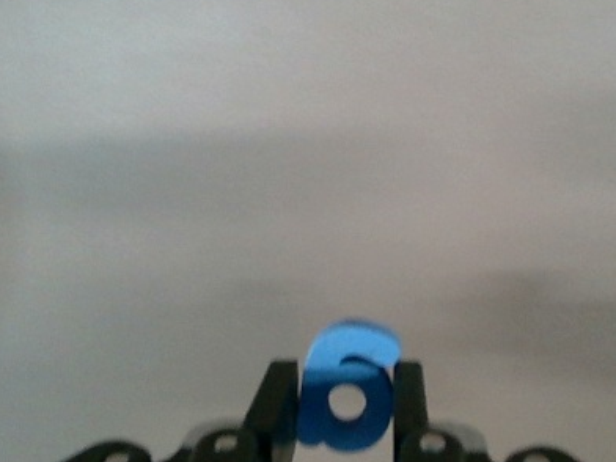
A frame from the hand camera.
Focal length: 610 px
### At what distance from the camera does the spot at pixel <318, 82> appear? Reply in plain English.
The image puts the spot at pixel <318, 82> at a depth of 21.3 cm.

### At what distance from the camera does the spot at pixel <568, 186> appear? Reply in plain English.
The image puts the spot at pixel <568, 186> at a depth of 19.8 cm.

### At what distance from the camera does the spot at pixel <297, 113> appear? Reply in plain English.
The image puts the spot at pixel <297, 113> at a depth of 21.9 cm.

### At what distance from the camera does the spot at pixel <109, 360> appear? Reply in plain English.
The image puts the spot at pixel <109, 360> at a depth of 26.9 cm.

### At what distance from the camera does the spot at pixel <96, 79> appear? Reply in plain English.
The image puts the spot at pixel <96, 79> at a depth of 23.7 cm.

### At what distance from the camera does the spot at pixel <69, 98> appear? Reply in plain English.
The image puts the spot at pixel <69, 98> at a depth of 24.3 cm.

